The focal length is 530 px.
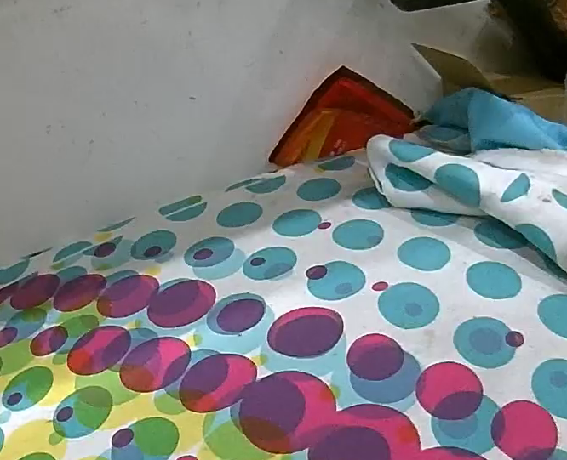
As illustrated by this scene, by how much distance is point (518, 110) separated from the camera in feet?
0.861

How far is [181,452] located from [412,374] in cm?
8.1

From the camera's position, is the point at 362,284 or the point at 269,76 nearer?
the point at 362,284

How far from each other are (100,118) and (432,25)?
210mm

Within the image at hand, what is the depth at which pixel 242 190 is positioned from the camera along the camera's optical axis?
29.8 cm

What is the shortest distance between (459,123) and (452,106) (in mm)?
12

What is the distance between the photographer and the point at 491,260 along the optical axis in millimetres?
215

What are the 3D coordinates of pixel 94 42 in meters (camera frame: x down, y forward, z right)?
(-0.104, 0.253, -0.092)

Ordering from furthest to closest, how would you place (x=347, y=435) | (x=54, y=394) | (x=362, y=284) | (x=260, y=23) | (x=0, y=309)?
(x=260, y=23), (x=0, y=309), (x=362, y=284), (x=54, y=394), (x=347, y=435)

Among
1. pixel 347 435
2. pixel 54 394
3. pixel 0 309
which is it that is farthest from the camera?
pixel 0 309

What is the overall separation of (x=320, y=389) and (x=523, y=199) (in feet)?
0.386

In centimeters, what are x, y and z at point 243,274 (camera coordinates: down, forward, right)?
(2.0, 23.1, -1.7)

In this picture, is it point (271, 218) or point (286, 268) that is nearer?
point (286, 268)

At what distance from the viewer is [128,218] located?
0.296 metres

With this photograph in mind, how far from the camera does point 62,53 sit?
0.249 meters

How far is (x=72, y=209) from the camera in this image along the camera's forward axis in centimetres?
28.8

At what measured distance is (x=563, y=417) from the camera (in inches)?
5.63

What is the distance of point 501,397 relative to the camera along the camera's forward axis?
154mm

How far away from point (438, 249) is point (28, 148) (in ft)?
0.704

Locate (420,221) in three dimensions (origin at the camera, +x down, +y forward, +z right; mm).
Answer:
(-6, 247, 65)

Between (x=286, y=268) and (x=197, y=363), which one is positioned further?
(x=286, y=268)

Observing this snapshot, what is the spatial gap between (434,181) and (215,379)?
5.31 inches

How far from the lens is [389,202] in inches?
10.14
